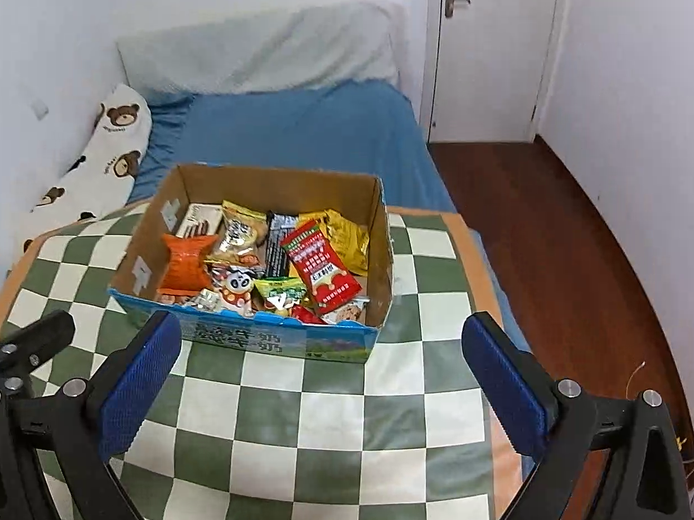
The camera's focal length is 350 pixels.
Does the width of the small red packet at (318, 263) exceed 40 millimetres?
yes
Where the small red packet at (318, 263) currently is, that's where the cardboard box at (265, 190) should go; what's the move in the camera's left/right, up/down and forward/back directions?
81 millimetres right; 100 millimetres down; 84 millimetres back
